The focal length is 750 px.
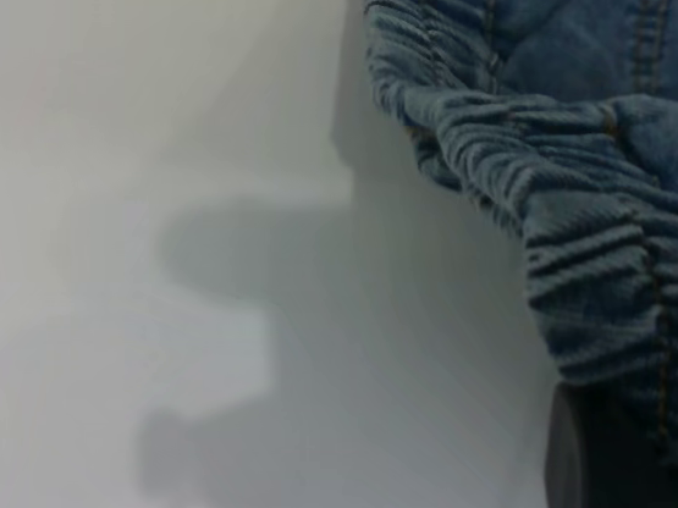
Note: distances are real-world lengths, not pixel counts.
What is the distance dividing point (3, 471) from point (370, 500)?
0.388 ft

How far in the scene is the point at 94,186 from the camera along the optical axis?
0.839ft

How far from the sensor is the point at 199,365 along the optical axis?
25.1 centimetres

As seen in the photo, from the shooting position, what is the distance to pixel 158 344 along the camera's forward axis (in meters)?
0.25

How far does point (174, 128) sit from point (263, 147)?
0.100 feet

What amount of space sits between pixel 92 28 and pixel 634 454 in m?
0.23

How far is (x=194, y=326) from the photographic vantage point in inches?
9.92

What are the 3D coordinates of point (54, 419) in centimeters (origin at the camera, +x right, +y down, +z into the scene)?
(-9.2, 5.4, 24.7)

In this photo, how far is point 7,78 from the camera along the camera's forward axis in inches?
9.98

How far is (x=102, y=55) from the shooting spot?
0.855 ft

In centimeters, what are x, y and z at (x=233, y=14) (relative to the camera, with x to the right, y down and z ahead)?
(-3.6, -8.3, 26.4)

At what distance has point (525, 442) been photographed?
0.25m

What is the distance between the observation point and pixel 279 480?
9.76 inches

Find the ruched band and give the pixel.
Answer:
[604,239]

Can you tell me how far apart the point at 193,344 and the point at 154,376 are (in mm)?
16
